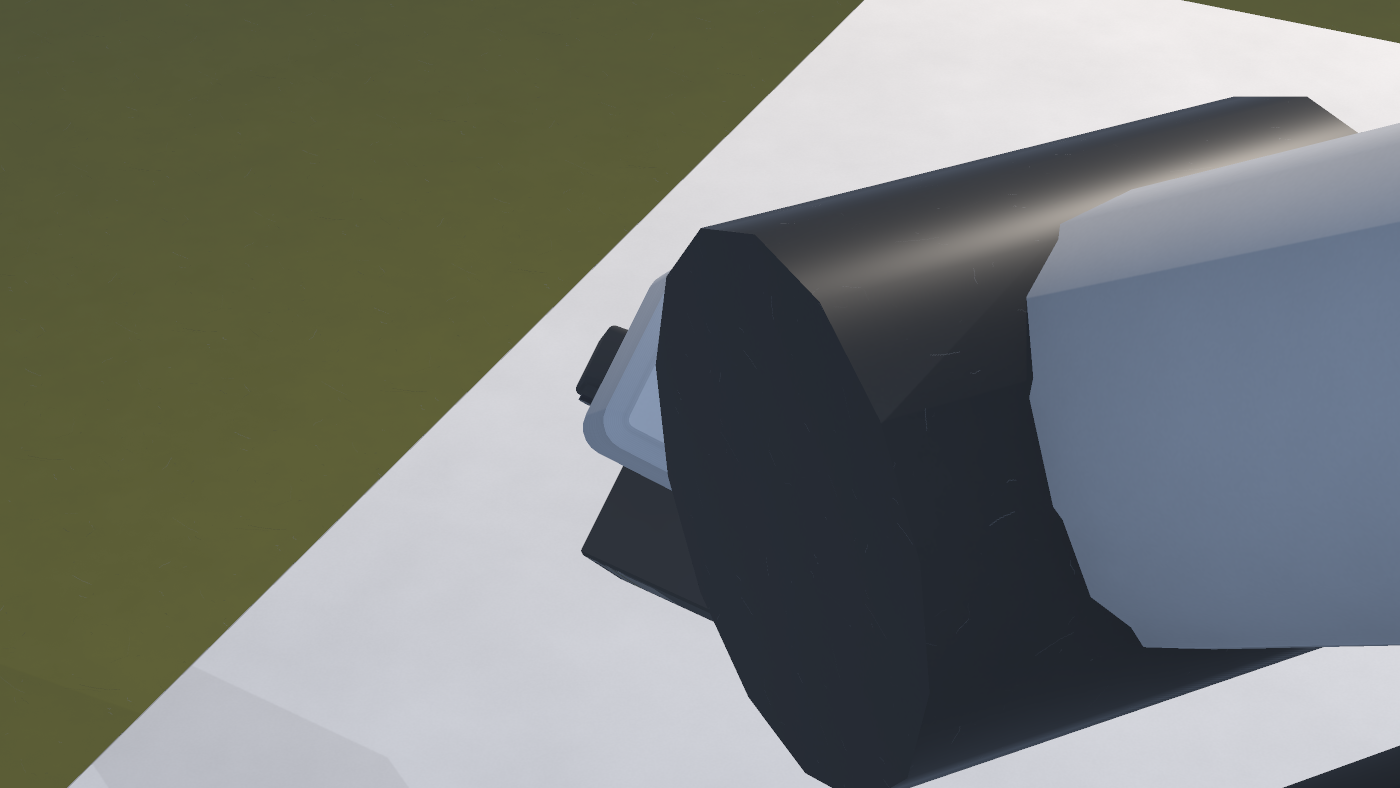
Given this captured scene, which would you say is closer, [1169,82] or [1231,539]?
[1231,539]

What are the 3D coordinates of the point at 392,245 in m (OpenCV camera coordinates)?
(-0.274, -0.132, 2.374)

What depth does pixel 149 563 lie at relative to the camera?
6.535 feet

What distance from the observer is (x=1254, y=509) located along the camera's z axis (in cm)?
38.2

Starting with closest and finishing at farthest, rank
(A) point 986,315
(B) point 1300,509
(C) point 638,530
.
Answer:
(B) point 1300,509, (A) point 986,315, (C) point 638,530

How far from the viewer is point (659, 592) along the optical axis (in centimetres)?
71.4

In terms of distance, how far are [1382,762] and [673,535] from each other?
0.29m

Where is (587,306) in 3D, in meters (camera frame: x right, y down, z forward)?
(-0.043, -0.033, 1.013)

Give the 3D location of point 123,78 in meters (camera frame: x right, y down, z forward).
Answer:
(-0.571, -0.313, 2.644)

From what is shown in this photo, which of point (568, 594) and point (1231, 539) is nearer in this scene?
point (1231, 539)

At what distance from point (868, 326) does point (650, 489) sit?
300 mm

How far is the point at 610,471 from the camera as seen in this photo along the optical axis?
924 millimetres

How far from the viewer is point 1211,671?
17.89 inches

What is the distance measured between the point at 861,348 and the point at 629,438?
0.19 meters

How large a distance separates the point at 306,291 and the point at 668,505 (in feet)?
5.38

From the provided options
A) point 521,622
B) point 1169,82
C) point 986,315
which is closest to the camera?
point 986,315

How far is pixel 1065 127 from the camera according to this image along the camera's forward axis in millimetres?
1129

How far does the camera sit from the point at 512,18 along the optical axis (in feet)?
9.03

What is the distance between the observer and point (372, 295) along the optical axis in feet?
7.56

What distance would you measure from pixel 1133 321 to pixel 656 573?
0.32 metres

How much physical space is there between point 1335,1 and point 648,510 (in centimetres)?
221.7

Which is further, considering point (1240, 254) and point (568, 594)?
point (568, 594)

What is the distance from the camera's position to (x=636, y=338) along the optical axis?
0.61 meters
